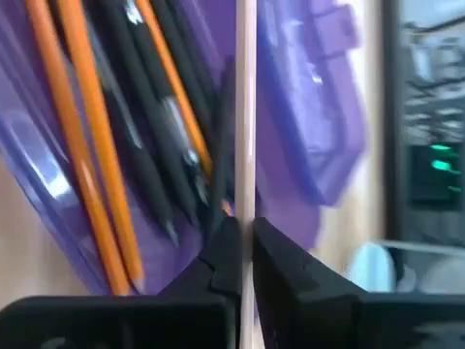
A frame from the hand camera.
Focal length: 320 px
Which way, left or right, would the orange pencil at column 46, row 37 travel in the picture if someone kicked it straight at the black pen at column 139, row 86?
Right
If the arms must not cross, with one working from the image's left and the other from its right, which object goes to the right arm, the orange pencil at column 46, row 37 or the black pen at column 139, row 86?
The black pen
